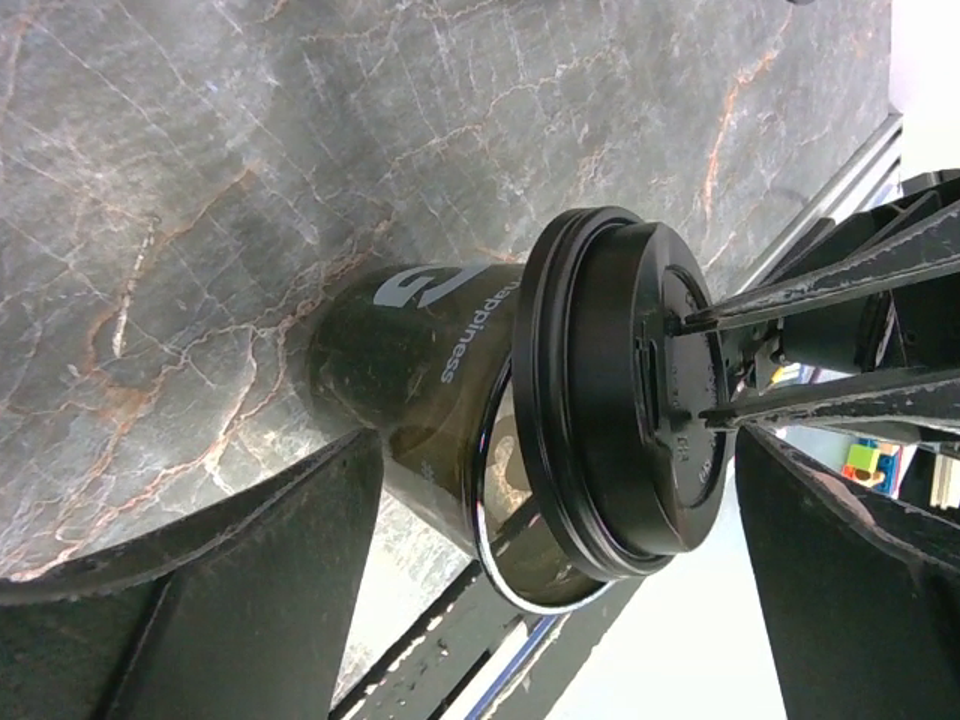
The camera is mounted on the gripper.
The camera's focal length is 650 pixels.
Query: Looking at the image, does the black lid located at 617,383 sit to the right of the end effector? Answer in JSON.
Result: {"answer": true}
